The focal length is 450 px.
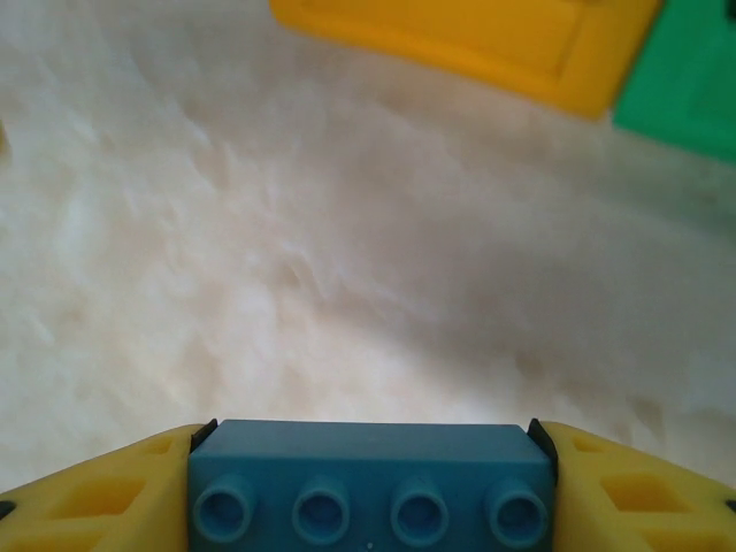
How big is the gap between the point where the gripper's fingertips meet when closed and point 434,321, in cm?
7.6

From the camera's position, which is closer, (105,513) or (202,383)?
(105,513)

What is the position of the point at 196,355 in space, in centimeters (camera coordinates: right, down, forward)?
(-7.3, 3.2, 19.1)

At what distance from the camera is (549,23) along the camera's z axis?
4.67 inches

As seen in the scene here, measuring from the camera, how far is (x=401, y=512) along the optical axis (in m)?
0.073

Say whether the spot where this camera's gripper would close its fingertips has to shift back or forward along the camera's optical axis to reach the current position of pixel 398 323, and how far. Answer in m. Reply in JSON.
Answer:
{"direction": "forward", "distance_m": 0.073}

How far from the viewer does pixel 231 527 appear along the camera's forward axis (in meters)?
0.072

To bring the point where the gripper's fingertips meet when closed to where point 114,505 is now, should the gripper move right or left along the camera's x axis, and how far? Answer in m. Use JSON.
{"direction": "left", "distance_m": 0.038}

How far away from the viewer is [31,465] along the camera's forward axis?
21.2 centimetres

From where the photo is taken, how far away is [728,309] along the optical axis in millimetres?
136

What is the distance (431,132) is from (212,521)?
0.145 meters

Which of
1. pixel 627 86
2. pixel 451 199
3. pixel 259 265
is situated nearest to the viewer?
pixel 627 86

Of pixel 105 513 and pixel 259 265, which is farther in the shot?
pixel 259 265

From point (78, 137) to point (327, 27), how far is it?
15.2 centimetres

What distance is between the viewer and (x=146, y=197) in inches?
8.22

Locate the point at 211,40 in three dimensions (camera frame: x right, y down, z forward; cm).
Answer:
(-7.3, -11.1, 20.8)

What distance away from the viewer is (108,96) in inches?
8.81

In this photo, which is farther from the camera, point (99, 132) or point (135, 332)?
point (99, 132)

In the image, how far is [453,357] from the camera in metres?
0.159

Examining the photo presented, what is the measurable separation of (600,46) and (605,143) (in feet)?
0.151

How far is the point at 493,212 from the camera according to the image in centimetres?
16.0

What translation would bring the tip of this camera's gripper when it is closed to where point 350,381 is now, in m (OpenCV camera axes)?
(-0.007, 0.002, 0.076)

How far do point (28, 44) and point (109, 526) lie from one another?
0.291 meters

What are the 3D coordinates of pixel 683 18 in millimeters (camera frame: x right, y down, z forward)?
(71, -59, 100)

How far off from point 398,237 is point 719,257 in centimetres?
10.3

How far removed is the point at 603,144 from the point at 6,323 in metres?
0.282

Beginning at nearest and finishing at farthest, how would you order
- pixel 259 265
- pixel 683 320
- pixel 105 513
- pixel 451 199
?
pixel 105 513, pixel 683 320, pixel 451 199, pixel 259 265
